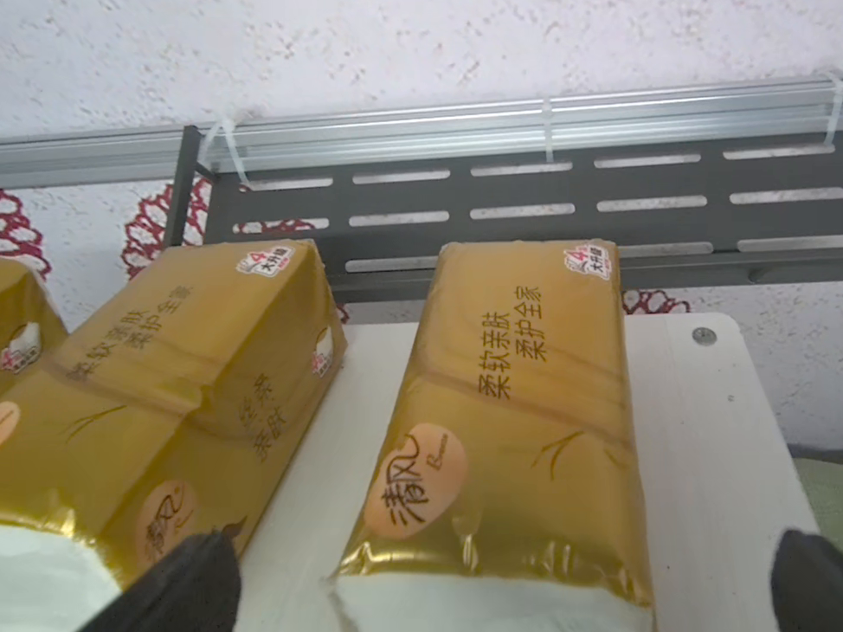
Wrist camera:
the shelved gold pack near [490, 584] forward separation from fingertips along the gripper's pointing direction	1.1 inches
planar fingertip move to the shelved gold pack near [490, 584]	left 0.1 inches, then down 1.7 inches
